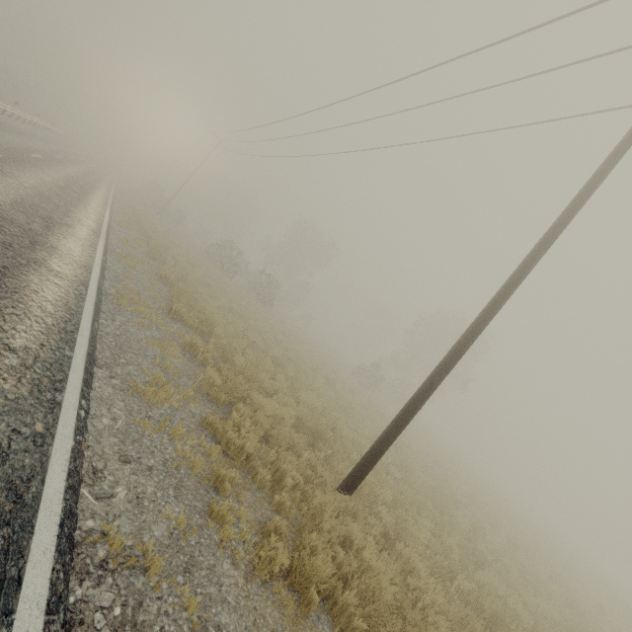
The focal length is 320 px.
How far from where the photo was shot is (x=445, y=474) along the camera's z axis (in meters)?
16.4

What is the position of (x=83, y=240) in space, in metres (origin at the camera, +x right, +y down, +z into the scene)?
(-6.93, -2.25, 9.41)

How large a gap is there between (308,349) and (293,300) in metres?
26.6

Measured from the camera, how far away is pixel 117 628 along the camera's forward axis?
2.34 meters

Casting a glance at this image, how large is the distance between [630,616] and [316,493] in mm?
25768

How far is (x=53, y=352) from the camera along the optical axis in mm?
4242

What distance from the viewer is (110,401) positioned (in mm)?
4406

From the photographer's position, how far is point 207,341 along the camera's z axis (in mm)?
10109

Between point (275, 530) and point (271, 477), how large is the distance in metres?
1.20

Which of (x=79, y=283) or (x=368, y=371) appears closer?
(x=79, y=283)

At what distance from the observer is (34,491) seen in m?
2.61

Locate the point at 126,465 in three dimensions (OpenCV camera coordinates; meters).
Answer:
(-2.21, 1.75, 3.69)

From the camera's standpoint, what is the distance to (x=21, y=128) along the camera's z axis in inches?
845

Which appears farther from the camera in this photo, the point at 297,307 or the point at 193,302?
the point at 297,307

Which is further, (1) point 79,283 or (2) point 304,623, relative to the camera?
(1) point 79,283

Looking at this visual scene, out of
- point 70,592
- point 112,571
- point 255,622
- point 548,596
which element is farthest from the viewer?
point 548,596

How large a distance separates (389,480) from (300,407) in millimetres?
3538

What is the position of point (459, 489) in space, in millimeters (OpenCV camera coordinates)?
(7701, 9289, 16938)

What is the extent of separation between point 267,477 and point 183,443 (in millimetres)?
1477

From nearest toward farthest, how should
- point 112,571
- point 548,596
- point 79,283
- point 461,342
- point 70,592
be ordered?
1. point 70,592
2. point 112,571
3. point 461,342
4. point 79,283
5. point 548,596

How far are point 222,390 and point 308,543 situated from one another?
345cm

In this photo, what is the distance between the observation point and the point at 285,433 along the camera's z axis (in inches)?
273
